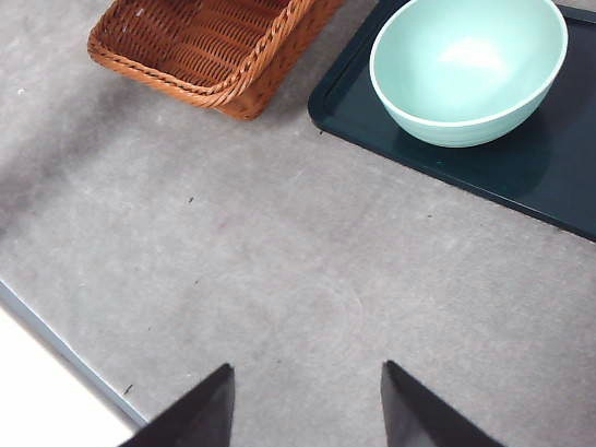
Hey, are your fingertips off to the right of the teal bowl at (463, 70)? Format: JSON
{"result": false}
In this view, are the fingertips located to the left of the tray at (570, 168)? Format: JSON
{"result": true}
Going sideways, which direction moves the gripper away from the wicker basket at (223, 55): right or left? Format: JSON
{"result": "right"}
